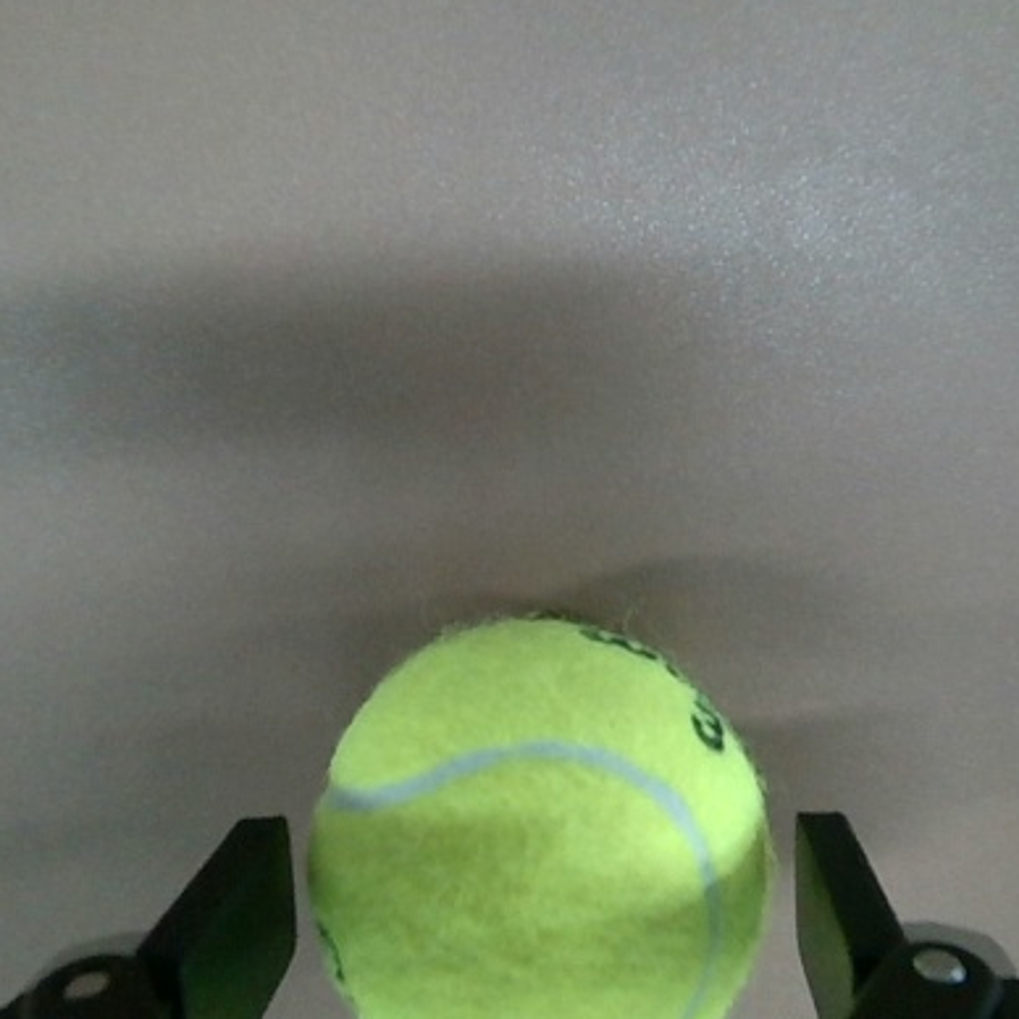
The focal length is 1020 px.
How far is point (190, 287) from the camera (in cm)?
16.7
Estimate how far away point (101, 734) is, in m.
0.178
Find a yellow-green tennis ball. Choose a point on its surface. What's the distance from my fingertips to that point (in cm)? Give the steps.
Where the fingertips would meet: pixel (543, 847), depth ≈ 16.4 cm
Yellow-green tennis ball: pixel (542, 860), depth ≈ 12.4 cm
Ahead = object depth − fingertip depth = 12.4 − 16.4 = -4.0 cm
Right of the fingertips ≈ 0.2 cm
Down from the fingertips ≈ -1.3 cm
Total distance = √(ahead² + right² + down²) = √((-4.0)² + 0.2² + (-1.3)²) = 4.2 cm
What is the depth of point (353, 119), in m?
0.163
